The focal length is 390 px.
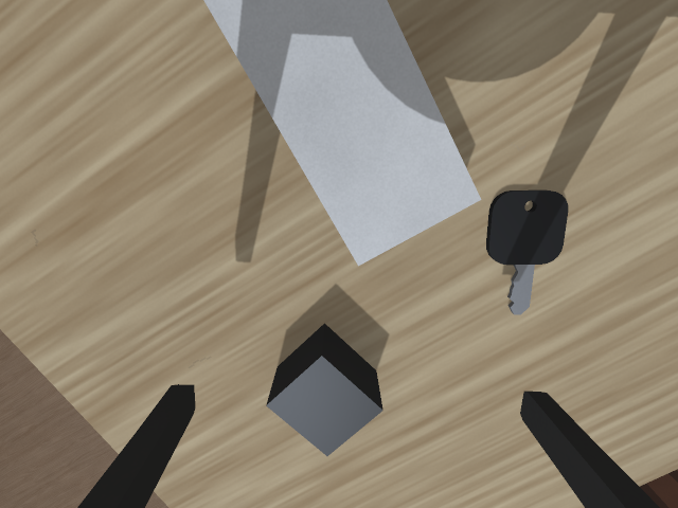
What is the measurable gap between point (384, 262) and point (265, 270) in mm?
43

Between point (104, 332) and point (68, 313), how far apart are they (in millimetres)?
14

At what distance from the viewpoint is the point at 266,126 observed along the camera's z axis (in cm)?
12.7

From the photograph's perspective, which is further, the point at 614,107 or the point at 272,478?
the point at 272,478

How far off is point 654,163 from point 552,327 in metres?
0.065

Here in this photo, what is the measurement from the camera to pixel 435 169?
0.109 m

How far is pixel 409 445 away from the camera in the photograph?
6.29 inches

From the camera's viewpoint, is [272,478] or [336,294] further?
[272,478]

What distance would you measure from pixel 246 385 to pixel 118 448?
0.204 ft

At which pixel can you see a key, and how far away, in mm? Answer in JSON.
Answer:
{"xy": [525, 237], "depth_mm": 134}

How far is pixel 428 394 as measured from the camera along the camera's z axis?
0.153 meters

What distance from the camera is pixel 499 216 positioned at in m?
0.132

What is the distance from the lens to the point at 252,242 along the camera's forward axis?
0.137 m

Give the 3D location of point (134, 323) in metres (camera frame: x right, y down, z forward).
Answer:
(-0.077, 0.026, 0.146)

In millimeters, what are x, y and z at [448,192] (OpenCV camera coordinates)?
(31, -18, 110)

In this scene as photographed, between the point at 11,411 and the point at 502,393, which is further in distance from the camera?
the point at 11,411

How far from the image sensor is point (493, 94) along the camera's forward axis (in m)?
0.125

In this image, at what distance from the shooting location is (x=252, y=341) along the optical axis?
0.148 m

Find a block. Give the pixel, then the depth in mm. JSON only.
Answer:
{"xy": [325, 391], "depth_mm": 126}
